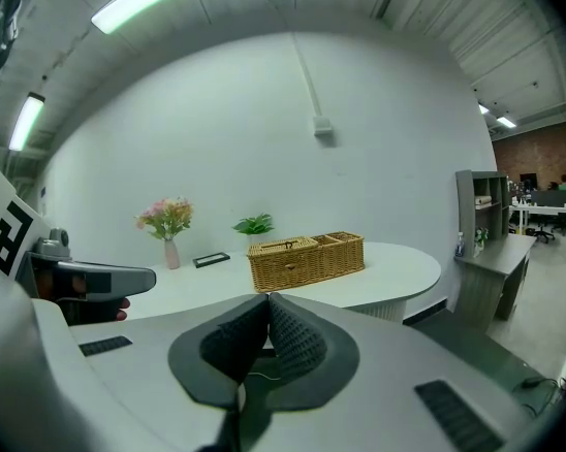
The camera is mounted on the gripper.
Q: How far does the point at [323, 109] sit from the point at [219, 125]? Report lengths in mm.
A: 595 millimeters
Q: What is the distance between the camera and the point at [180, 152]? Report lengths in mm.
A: 735 millimeters
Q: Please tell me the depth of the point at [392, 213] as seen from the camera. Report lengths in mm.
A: 822 millimeters
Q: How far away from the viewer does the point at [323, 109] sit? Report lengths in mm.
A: 743 millimeters
